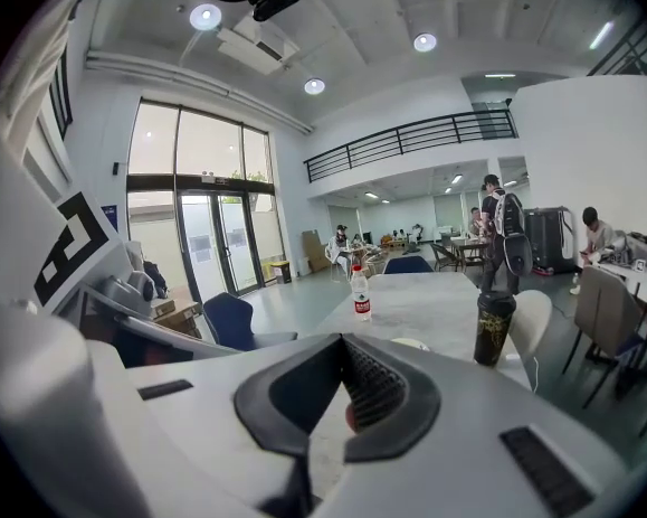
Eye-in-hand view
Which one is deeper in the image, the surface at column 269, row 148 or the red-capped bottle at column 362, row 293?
surface at column 269, row 148
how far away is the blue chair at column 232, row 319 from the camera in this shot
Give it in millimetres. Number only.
1092
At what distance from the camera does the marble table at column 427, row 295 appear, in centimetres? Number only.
70.4
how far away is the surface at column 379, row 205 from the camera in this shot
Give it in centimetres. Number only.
575.6
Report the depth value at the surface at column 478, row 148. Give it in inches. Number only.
92.5
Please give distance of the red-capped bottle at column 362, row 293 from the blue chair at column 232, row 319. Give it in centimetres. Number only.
96.0
